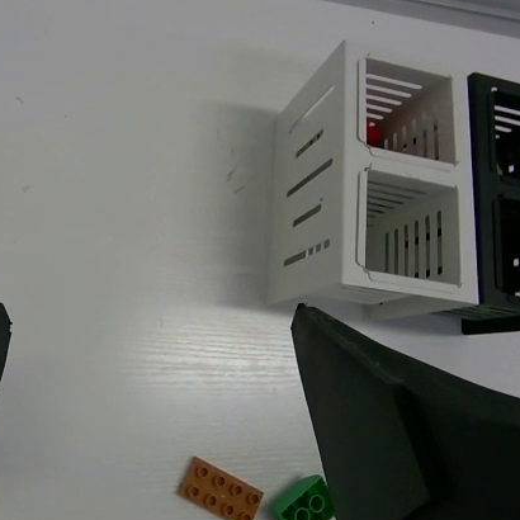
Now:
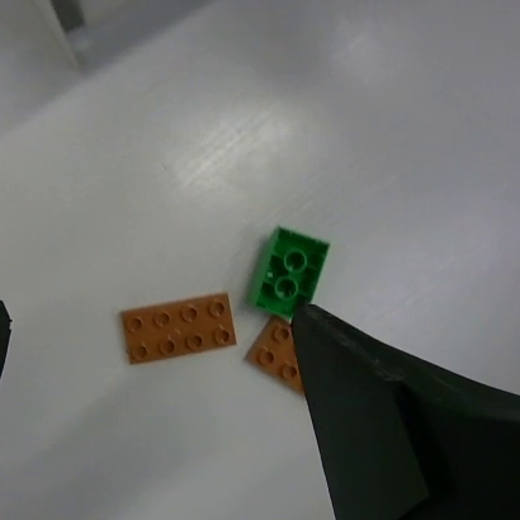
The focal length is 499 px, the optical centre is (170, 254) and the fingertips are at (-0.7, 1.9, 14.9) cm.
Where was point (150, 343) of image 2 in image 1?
[203, 490]
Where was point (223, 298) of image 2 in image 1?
[260, 495]
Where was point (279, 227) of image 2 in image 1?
[321, 476]
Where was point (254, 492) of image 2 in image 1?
out of view
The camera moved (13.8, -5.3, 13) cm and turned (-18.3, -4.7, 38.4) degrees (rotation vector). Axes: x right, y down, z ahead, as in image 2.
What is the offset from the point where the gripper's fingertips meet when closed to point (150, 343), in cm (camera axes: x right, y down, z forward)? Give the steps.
Match in image 1: (203, 490)
Lens distortion: small
With the camera's turn undone = (203, 490) rotated by (18.3, 4.7, -38.4) degrees = (320, 250)
Parallax in x = 320 - 150 = 170 px
Pixels from centre = 320 - 170 = 150 px
Depth = (focal length * move right - pixels from centre * move ahead) / parallax = (499 * 13.8 - 150 * 13) / 170 = (6886.2 - 1950) / 170 = 4936.2 / 170 = 29.0 cm
Right of the camera = (x - centre x) * depth / focal length = (150 - 170) * 29.0 / 499 = -1.2 cm
Down from the camera = (y - centre y) * depth / focal length = (343 - 254) * 29.0 / 499 = 5.2 cm
From the fingertips = (right, down, depth) - fingertips = (-1.2, 5.2, 29.0) - (-0.7, 1.9, 14.9) = (-0.5, 3.3, 14.1) cm
If I closed now, would that point be between the fingertips? no
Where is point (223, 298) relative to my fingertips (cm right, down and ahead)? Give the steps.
Match in image 1: (260, 495)
Lens distortion: small
With the camera's turn undone = (260, 495) rotated by (18.3, 4.7, -38.4) degrees = (368, 221)
Parallax in x = 368 - 223 = 145 px
Pixels from centre = 368 - 170 = 198 px
Depth = (focal length * move right - pixels from centre * move ahead) / parallax = (499 * 13.8 - 198 * 13) / 145 = (6886.2 - 2574) / 145 = 4312.2 / 145 = 29.7 cm
Right of the camera = (x - centre x) * depth / focal length = (223 - 170) * 29.7 / 499 = 3.2 cm
Down from the camera = (y - centre y) * depth / focal length = (298 - 254) * 29.7 / 499 = 2.6 cm
From the fingertips = (right, down, depth) - fingertips = (3.2, 2.6, 29.7) - (-0.7, 1.9, 14.9) = (3.9, 0.7, 14.8) cm
If I closed now, would that point be between the fingertips? no
